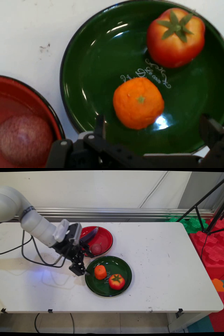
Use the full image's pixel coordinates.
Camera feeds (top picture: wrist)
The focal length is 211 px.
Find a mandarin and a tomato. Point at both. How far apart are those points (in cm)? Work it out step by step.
Mandarin: pixel (138, 103), depth ≈ 24.3 cm
Tomato: pixel (175, 37), depth ≈ 25.4 cm
Gap in the image plane ≈ 9.0 cm
Depth gap = 25.4 − 24.3 = 1.1 cm
Total distance = √(gap in the image plane² + depth gap²) = √(9.0² + 1.1²) = 9.1 cm
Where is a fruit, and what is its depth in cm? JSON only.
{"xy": [24, 140], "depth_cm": 23.6}
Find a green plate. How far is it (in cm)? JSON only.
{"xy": [94, 69], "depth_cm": 31.4}
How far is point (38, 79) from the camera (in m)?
0.319
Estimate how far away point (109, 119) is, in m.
0.289
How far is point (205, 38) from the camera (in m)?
0.294
